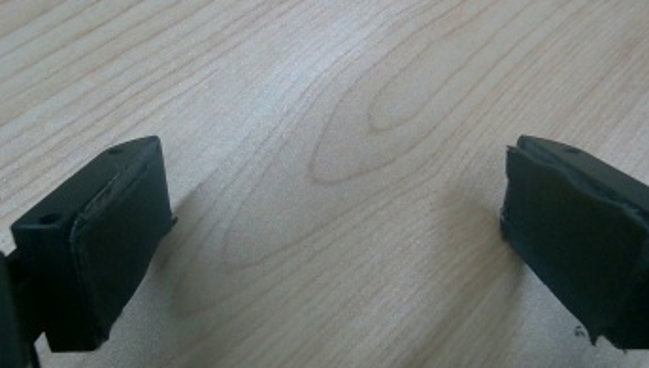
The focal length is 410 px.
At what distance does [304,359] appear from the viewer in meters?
0.090

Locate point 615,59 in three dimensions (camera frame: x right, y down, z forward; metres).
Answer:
(0.087, -0.037, 0.124)

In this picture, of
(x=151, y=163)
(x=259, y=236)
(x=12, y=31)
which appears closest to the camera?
(x=151, y=163)

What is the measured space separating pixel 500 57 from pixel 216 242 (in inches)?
3.81

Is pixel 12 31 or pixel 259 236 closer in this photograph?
pixel 259 236

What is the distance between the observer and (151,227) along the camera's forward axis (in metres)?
0.080

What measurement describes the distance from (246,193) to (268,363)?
0.130 feet

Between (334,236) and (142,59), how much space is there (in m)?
0.077

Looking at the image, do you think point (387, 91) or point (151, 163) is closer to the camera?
point (151, 163)

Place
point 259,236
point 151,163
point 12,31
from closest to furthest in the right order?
point 151,163, point 259,236, point 12,31

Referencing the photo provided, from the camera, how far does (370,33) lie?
0.124 metres

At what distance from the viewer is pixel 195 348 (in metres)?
0.090

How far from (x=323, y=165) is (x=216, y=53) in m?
0.048

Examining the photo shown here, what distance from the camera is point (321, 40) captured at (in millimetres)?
122

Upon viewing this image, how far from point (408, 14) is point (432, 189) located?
0.059m

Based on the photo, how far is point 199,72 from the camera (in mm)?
117

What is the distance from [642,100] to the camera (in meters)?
0.118

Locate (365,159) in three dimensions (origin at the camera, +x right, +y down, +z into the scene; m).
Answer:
(0.011, -0.006, 0.108)

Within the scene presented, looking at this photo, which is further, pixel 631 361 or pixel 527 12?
pixel 527 12

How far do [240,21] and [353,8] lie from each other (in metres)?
0.036

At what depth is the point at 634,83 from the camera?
0.120m

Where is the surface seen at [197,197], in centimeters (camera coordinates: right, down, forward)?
(-3.2, 0.3, 10.3)

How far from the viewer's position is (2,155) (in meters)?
0.105
